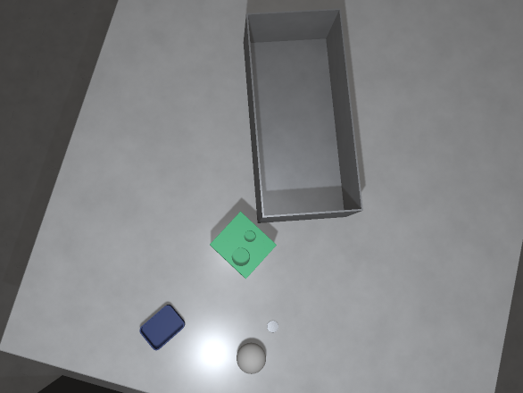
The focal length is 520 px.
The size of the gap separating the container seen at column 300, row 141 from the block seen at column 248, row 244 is 13 mm.
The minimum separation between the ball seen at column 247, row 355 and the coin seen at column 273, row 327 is 37 mm.
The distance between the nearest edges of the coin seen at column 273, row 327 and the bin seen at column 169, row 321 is 163 mm.
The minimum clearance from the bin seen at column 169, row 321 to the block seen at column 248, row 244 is 138 mm.
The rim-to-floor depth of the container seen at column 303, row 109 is 130 mm.
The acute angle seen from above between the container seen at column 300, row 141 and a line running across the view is 85 deg.
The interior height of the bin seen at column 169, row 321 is 20 mm.
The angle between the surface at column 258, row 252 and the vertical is 90 deg.
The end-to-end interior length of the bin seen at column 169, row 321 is 72 mm.
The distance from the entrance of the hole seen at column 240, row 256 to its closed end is 18 mm.
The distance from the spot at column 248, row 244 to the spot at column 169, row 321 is 227 mm.
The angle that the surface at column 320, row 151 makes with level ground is 0 deg.
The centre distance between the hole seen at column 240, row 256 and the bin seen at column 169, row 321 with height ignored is 203 mm.
